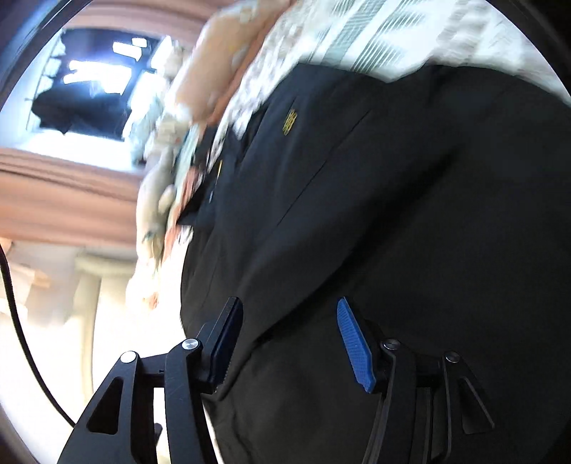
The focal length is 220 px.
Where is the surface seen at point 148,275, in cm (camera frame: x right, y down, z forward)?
(-74.9, 16.7, 101.0)

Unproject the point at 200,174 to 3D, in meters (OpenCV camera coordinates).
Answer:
(-0.227, -0.185, 0.525)

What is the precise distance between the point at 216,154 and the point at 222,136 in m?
0.04

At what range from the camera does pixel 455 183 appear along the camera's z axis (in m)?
0.09

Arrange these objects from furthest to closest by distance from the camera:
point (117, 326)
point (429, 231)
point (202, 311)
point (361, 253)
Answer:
point (117, 326) → point (202, 311) → point (361, 253) → point (429, 231)

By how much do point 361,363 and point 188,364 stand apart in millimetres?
61

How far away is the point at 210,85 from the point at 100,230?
1.21 metres

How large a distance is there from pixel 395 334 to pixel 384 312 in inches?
0.61

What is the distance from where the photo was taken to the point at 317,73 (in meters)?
0.20

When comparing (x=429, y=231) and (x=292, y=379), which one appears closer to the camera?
(x=429, y=231)

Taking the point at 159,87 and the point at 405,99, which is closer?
the point at 405,99

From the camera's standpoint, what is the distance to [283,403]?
15.5 cm

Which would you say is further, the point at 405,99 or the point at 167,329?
the point at 167,329

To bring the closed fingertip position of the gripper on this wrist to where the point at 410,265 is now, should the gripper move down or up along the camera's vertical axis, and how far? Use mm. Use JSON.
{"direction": "up", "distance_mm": 25}

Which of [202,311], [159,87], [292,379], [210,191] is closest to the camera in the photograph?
[292,379]

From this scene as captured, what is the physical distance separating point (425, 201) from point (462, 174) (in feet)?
0.09

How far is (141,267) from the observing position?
1.07 m

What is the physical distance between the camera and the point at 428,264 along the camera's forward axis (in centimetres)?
10.0

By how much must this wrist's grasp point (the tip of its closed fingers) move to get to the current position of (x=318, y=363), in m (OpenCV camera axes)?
(0.022, 0.051, 0.015)

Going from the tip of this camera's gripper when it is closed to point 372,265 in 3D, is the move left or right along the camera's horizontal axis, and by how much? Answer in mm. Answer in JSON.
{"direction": "right", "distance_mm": 51}

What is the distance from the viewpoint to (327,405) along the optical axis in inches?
4.99

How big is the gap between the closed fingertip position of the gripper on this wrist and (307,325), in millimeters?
46

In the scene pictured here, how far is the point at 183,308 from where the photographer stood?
0.41 metres

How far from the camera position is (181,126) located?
1.05 metres

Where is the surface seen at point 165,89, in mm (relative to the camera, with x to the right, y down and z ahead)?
(-902, -1143, 1135)

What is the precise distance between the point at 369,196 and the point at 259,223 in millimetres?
126

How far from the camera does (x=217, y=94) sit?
58.3 centimetres
